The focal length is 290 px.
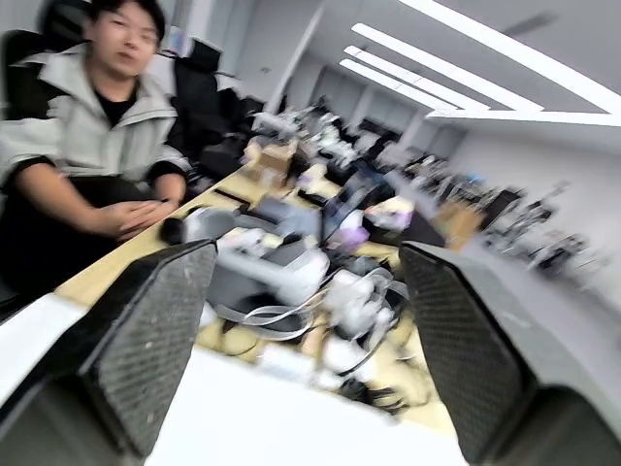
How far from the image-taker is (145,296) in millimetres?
61

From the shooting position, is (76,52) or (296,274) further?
(76,52)

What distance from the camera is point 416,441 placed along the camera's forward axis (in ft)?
1.467

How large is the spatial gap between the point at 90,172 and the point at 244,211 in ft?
1.411

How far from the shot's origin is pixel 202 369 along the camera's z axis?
0.410 meters

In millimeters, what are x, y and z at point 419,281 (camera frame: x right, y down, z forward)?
(32, 12, 85)

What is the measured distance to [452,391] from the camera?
68 mm

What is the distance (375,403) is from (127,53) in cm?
97.9

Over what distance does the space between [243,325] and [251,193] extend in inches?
28.07

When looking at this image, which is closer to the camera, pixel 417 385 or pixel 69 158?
pixel 417 385

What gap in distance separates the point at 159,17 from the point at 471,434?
3.478 feet

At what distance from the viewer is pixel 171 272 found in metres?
0.071

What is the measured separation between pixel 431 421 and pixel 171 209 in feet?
2.466

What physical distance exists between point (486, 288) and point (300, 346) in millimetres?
497

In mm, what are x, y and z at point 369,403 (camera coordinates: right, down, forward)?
(97, 261, 471)

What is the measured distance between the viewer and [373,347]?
1.794 feet

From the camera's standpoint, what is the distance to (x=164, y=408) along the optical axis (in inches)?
2.71

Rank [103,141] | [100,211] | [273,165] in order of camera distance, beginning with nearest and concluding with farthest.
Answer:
[100,211] < [103,141] < [273,165]

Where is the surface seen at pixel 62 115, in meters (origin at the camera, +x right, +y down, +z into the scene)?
(-0.621, -0.315, 0.740)

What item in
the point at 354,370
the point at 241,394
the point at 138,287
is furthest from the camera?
the point at 354,370

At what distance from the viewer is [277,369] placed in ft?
1.432

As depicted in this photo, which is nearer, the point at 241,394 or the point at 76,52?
the point at 241,394

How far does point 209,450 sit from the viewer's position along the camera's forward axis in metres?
0.328
